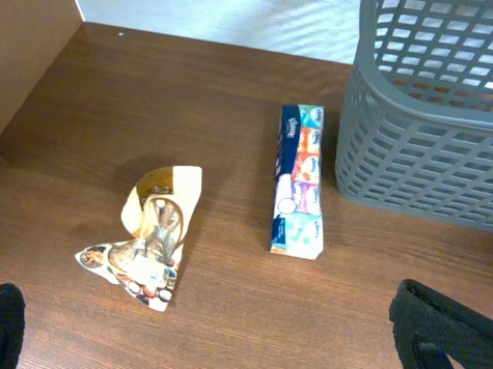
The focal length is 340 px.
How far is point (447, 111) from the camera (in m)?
0.303
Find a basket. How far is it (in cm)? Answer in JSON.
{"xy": [445, 149], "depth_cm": 36.9}
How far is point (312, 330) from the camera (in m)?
0.470
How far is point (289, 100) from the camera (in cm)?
68.2
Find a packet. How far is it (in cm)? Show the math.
Location: (136, 263)
Endpoints: (118, 284), (190, 167)
Apparent size = sqrt((190 - 118)**2 + (284 - 167)**2) = 137 px
Real size ~ 20.0 cm
Depth = focal length * real size / apparent size = 340 * 20.0 / 137 = 49.6 cm
